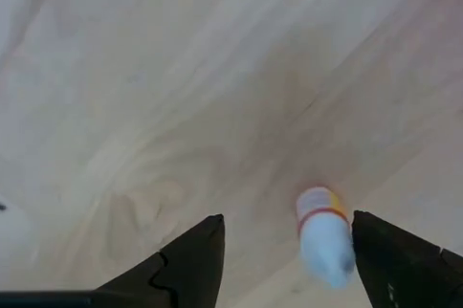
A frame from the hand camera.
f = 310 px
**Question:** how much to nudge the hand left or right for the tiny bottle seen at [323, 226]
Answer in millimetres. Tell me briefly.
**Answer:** Probably 11mm to the right.

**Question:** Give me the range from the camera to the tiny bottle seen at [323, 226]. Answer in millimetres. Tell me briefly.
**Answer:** 99mm.

